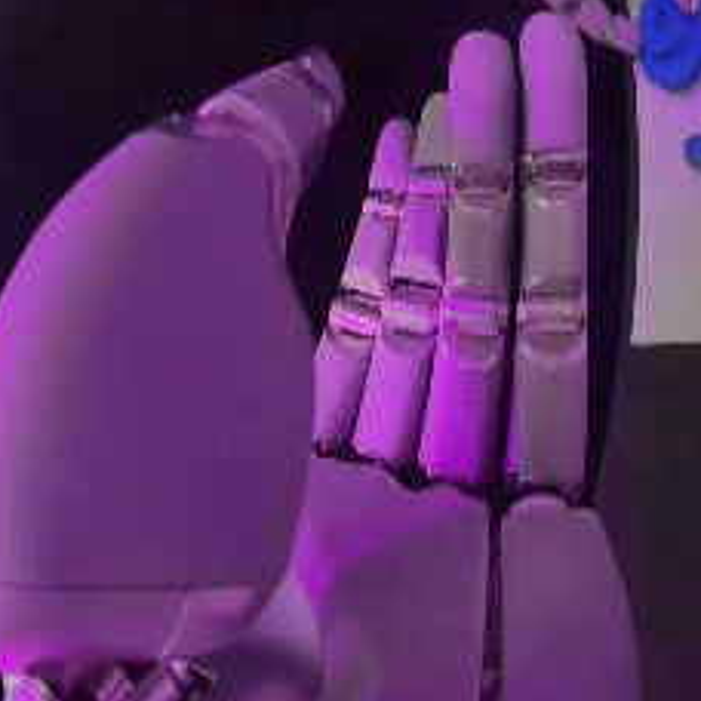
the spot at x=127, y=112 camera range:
66.5 cm
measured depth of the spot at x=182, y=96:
65.4 cm
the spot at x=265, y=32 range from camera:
62.7 cm
